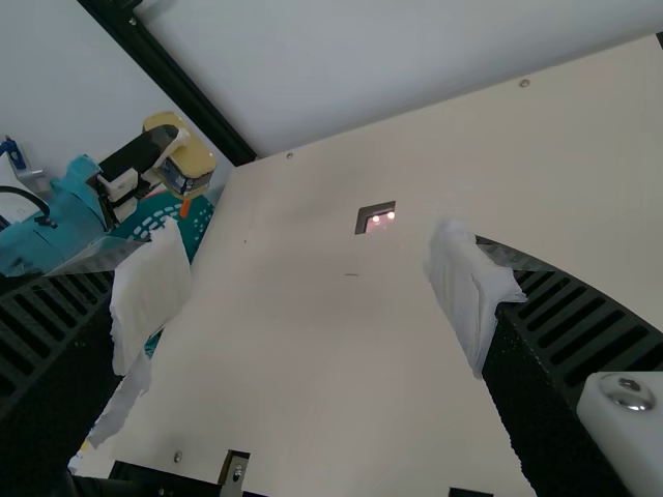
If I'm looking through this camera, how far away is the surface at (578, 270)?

Around 16.4 inches

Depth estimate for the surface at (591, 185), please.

Around 18.0 inches

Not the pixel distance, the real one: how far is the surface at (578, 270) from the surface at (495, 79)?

Around 15.3 inches

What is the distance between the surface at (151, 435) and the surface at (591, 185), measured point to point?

Around 26.7 inches

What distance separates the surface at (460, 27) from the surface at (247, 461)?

Around 26.7 inches

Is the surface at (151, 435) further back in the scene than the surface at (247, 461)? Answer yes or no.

Yes

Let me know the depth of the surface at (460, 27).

Around 24.2 inches

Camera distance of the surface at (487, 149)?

Around 22.2 inches

